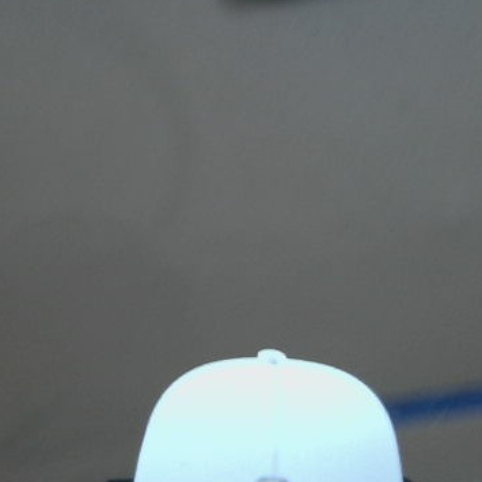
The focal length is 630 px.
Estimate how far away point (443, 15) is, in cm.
24.9
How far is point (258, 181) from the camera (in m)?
0.25
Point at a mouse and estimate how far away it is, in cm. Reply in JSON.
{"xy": [269, 421], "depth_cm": 12.9}
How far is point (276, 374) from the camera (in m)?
0.14
